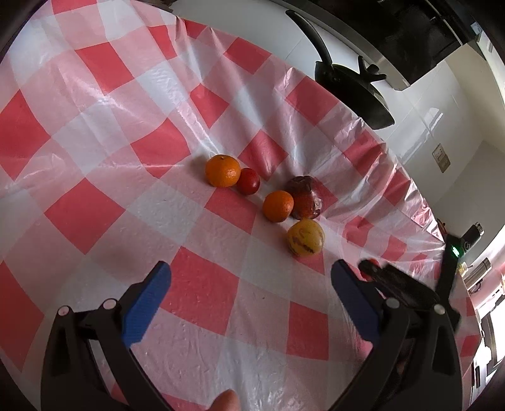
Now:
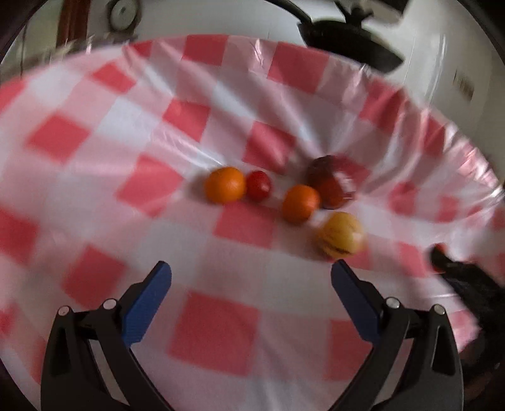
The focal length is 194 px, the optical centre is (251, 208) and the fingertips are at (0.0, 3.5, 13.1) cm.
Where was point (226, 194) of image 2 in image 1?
[225, 179]
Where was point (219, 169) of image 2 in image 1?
[225, 157]
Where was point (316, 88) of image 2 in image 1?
[319, 122]
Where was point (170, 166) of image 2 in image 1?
[184, 138]
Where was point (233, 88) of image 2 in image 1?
[254, 97]
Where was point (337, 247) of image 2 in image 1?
[305, 244]
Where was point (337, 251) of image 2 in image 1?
[304, 248]
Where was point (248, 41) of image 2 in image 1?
[284, 65]
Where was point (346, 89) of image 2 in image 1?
[341, 130]
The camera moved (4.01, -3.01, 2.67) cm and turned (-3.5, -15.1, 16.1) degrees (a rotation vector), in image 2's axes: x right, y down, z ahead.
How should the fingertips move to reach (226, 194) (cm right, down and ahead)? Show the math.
Same point in image 1: (225, 179)
Lens distortion: small
With the camera's turn undone = (225, 179) rotated by (3.5, 15.1, -16.1) degrees = (267, 168)
Disparity in x = 267 - 226 = 41 px
Pixels from centre = 267 - 251 = 16 px
Depth = (focal length * move right - pixels from centre * move ahead) / disparity = (194 * 4.01 - 16 * 2.67) / 41 = (777.94 - 42.72) / 41 = 735.22 / 41 = 17.9 cm
Right of the camera = (x - centre x) * depth / focal length = (226 - 251) * 17.9 / 194 = -2.3 cm
Down from the camera = (y - centre y) * depth / focal length = (194 - 208) * 17.9 / 194 = -1.3 cm
From the fingertips = (right, down, depth) - fingertips = (-2.3, -1.3, 17.9) - (0.0, 3.5, 13.1) = (-2.3, -4.8, 4.8) cm
Between the fingers? no
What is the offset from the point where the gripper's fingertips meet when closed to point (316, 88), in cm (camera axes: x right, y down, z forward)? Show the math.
Same point in image 1: (319, 122)
Lens distortion: too large to triangulate
Depth by eye: about 17.2 cm
Right of the camera: about 7.0 cm
Down from the camera: about -12.8 cm
From the fingertips = (right, down, depth) - fingertips = (7.0, -12.8, 17.2) - (0.0, 3.5, 13.1) = (7.0, -16.3, 4.1) cm
Between the fingers? no
